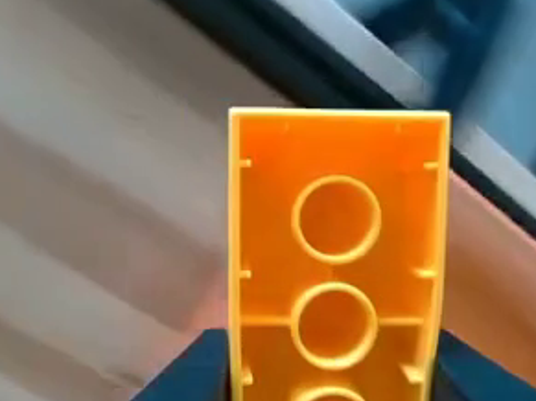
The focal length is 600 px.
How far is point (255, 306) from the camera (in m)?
0.09
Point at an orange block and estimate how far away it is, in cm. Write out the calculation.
Pixel: (339, 171)
Opposite edges: (231, 320), (439, 320)
Apparent span = 439 - 231 = 208 px
Real span ~ 3.0 cm
Depth = focal length * real span / apparent span = 600 * 3.0 / 208 = 8.7 cm
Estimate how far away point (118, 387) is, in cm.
22.5
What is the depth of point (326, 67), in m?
0.23
